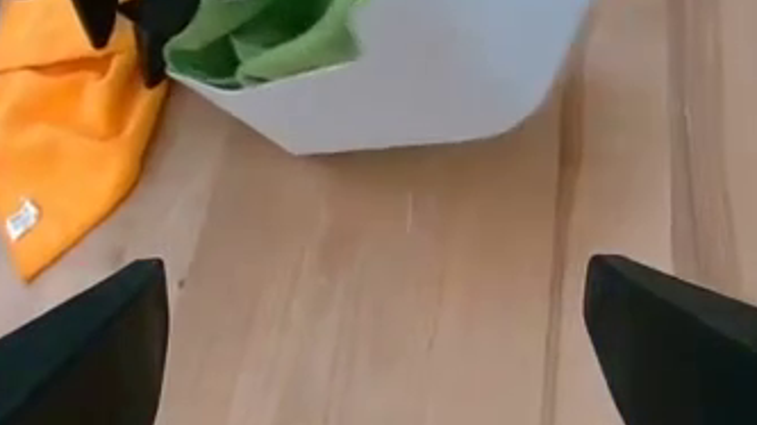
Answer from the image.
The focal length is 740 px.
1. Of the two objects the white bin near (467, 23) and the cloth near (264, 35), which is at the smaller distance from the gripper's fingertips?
the white bin
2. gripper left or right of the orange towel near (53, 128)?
right
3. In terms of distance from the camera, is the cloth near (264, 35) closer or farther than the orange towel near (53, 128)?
closer
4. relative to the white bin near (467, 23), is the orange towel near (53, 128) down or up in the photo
down
